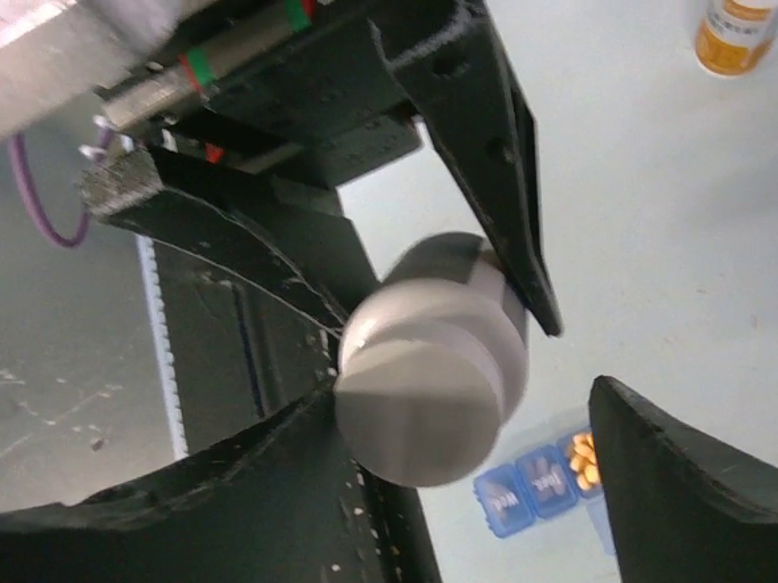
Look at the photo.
Does a 0.015 m opening suffice to grasp the pill box at (x=499, y=488) across its width? Return a boolean. false
Figure out the length of the pill box at (x=499, y=488). 0.040 m
